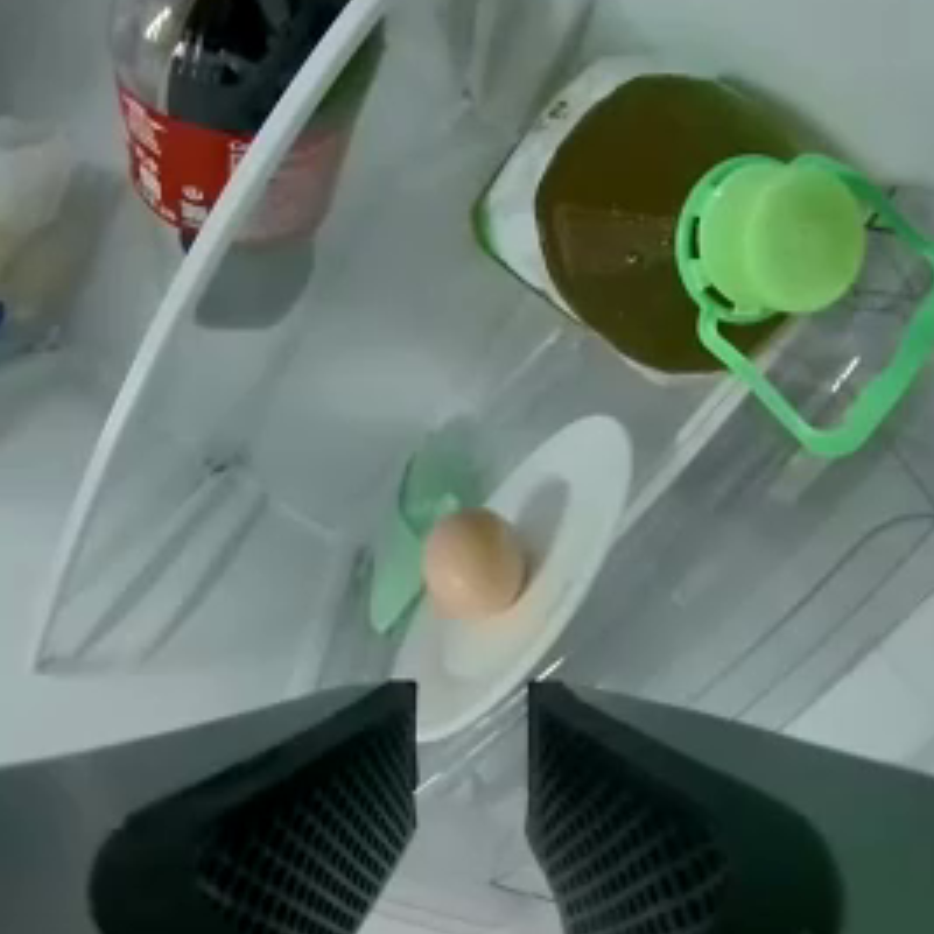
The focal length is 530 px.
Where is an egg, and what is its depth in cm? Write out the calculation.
Position in the image: (473, 554)
Endpoints: (475, 508), (475, 617)
Apparent size = 617 - 508 = 109 px
True size: about 4.1 cm
Distance from the camera = focal length * true size / apparent size = 530 * 4.1 / 109 = 19.9 cm
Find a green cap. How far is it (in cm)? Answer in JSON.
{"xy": [785, 229], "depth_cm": 9.1}
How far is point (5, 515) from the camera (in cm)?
28.1
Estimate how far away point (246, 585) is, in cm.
38.3
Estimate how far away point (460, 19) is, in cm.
24.3
